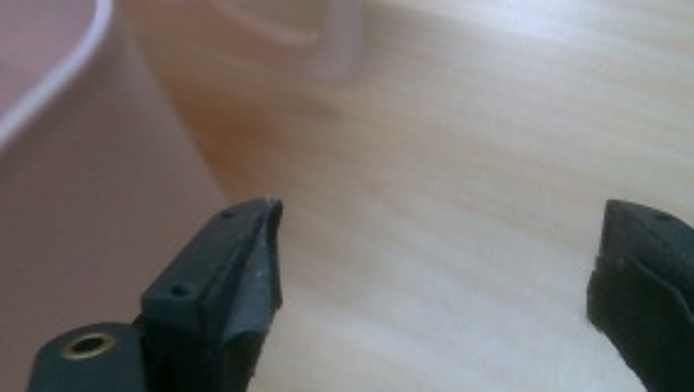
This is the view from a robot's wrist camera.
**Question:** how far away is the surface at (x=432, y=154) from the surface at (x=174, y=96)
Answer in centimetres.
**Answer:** Around 13.4cm.

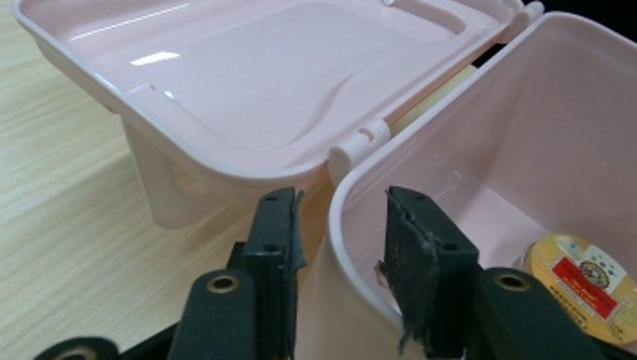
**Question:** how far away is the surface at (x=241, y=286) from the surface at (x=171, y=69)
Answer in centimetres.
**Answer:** Around 14.2cm.

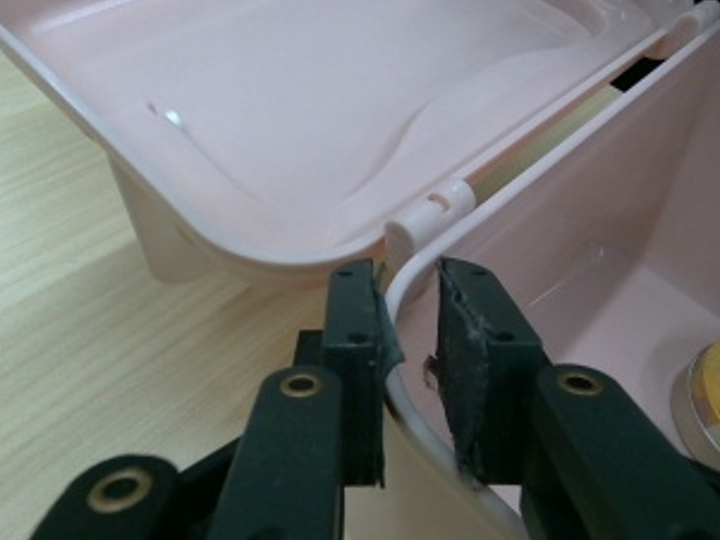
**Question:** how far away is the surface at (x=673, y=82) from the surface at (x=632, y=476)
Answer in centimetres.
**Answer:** Around 16.8cm.

